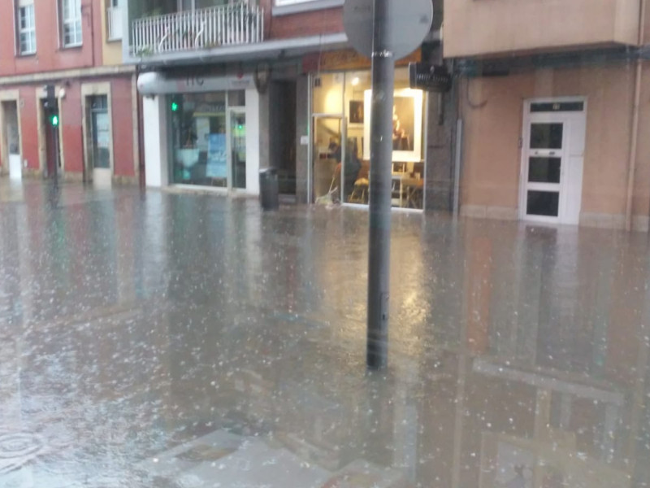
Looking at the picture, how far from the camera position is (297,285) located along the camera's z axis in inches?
344

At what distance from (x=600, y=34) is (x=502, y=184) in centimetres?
345

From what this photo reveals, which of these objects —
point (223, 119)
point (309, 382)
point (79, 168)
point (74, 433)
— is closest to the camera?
point (74, 433)

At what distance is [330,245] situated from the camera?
37.9 ft

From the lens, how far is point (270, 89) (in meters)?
18.5

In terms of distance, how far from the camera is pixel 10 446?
4543 mm

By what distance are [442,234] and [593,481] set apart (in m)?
8.56

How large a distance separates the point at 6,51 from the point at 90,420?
25.4 meters

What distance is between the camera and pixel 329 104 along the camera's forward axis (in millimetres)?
17109

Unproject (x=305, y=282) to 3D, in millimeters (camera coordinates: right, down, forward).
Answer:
(-230, 447, 8891)

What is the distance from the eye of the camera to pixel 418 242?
11.6 m

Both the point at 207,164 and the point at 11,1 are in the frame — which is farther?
the point at 11,1

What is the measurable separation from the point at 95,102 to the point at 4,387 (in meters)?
19.8

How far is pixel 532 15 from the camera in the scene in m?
12.3

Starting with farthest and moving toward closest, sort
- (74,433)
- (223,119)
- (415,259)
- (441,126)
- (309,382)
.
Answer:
1. (223,119)
2. (441,126)
3. (415,259)
4. (309,382)
5. (74,433)

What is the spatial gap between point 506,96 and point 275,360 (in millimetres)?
9435

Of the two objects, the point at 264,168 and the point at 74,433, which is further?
the point at 264,168

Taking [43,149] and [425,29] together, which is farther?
[43,149]

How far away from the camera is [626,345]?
641cm

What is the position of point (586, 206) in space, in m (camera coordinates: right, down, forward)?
(4.53, -0.64, 13.31)

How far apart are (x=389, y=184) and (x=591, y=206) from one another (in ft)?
28.7

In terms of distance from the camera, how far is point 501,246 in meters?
11.2

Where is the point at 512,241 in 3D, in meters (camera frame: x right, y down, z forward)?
(2.87, -0.04, 11.78)
